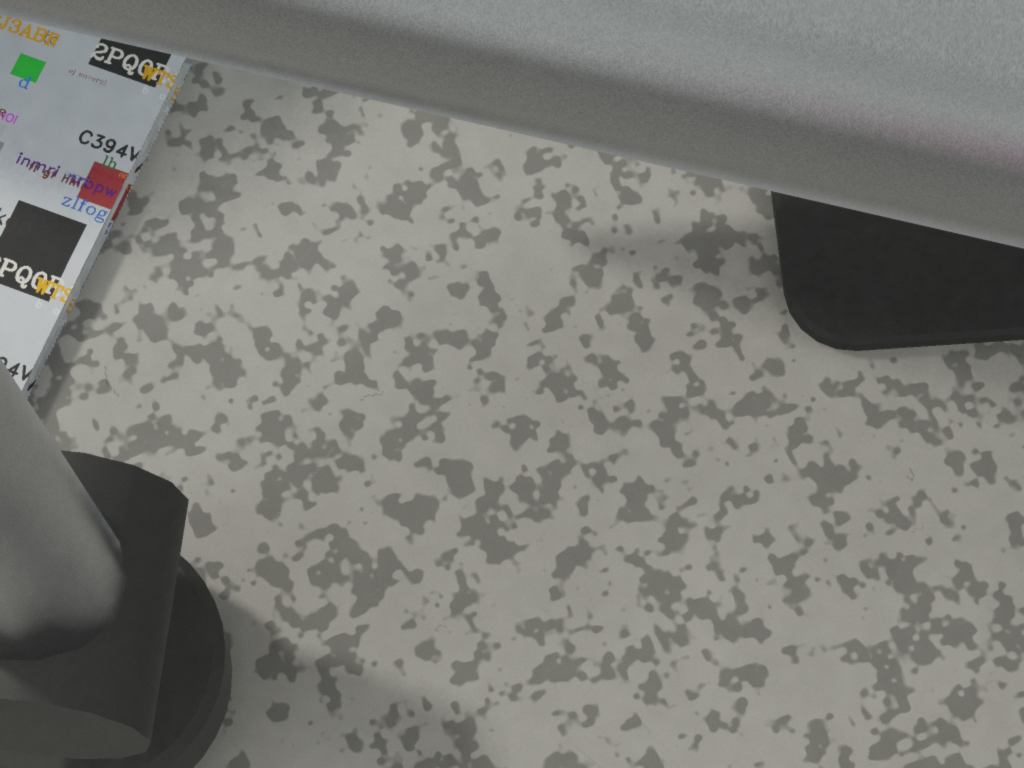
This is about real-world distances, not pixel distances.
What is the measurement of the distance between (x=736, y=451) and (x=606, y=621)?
84mm

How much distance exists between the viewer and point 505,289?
98.7 centimetres

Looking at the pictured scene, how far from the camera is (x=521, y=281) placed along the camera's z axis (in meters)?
0.99

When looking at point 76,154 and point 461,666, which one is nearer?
point 461,666

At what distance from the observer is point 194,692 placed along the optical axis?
891 millimetres

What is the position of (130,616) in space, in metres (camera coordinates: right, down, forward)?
(-0.122, 0.075, 0.816)

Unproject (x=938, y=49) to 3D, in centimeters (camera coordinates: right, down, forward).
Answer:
(6.7, -5.2, 39.9)

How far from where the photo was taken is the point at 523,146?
1.01 m

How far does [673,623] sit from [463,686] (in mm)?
81

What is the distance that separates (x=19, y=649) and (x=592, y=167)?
1.096 feet

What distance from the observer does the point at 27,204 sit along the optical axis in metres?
0.99

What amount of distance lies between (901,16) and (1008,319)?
1.942 ft

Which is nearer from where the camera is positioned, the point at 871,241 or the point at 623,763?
the point at 623,763

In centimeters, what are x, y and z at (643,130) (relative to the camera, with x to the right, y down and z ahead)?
(2.1, -4.1, 40.8)

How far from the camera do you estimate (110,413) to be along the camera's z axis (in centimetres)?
96.7

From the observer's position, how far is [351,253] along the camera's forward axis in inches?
39.07

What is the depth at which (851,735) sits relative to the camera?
924 mm

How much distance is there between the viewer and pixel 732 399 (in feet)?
3.19

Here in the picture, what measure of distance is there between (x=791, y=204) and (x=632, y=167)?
0.07 m

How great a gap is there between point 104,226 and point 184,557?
0.14 metres
